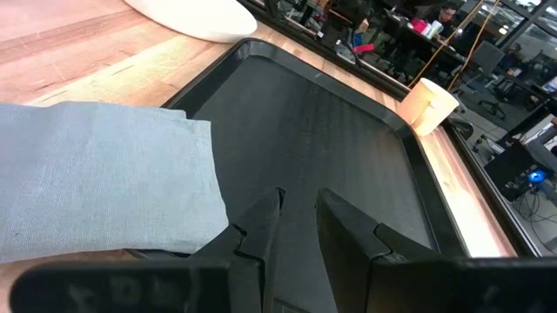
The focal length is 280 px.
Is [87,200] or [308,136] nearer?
[87,200]

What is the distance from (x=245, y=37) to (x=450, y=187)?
0.422m

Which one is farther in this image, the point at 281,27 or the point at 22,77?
the point at 281,27

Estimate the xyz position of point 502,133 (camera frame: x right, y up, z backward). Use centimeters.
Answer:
(295.0, 31.3, -366.5)

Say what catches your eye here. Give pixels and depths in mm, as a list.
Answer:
- tray [332,130]: 413 mm
- napkin [96,174]: 185 mm

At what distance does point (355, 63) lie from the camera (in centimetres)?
67.8

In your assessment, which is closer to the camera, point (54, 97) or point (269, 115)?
point (54, 97)

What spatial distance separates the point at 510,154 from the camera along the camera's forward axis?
9.650 feet

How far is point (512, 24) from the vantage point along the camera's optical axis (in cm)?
324.2

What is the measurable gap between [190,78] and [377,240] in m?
0.331

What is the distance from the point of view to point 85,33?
1.050 feet

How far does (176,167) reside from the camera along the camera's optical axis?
0.222 metres

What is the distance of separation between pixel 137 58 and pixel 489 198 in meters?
0.579

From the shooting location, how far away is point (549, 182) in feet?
8.790

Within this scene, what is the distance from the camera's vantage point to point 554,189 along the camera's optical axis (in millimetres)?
2671

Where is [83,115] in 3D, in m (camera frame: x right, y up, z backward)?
(-0.143, 0.031, -0.208)

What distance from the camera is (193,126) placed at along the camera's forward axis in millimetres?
257

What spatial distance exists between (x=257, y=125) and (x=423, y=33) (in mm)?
3718
